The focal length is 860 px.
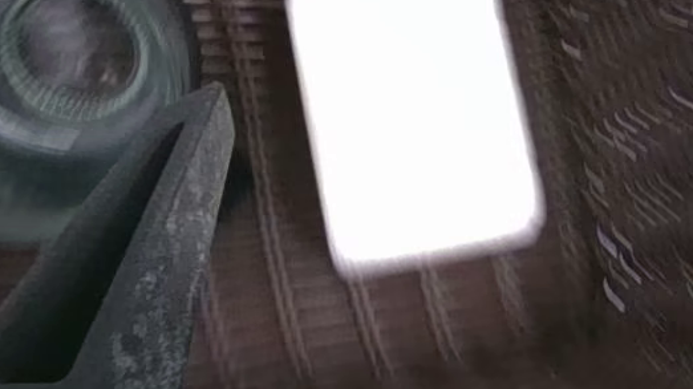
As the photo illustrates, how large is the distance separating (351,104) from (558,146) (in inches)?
2.76

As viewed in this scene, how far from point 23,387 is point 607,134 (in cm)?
21.8

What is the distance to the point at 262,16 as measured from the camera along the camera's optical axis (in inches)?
11.25

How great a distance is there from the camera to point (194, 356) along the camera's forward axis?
0.267 meters

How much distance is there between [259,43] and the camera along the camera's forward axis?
11.20 inches

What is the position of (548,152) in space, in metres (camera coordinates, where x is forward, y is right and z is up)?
(0.280, 0.068, 0.014)

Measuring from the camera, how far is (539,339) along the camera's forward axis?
26.8 centimetres

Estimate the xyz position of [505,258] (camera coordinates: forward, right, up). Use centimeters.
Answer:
(27.3, 5.2, -2.0)

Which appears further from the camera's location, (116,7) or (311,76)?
(311,76)

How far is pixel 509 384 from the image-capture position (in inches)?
9.63

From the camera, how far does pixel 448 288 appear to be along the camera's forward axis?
0.886 feet

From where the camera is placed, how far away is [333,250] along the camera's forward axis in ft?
0.892

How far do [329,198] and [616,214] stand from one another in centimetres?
9.1

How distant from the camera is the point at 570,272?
272 mm

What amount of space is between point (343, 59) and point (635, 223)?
0.107 m

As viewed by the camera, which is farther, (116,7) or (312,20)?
(312,20)

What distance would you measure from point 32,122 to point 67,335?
181mm

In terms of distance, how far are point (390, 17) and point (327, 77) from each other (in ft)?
0.097

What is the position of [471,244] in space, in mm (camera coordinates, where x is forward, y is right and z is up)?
(273, 41, -16)

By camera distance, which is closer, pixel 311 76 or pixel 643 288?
pixel 643 288

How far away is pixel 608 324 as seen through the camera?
264 millimetres
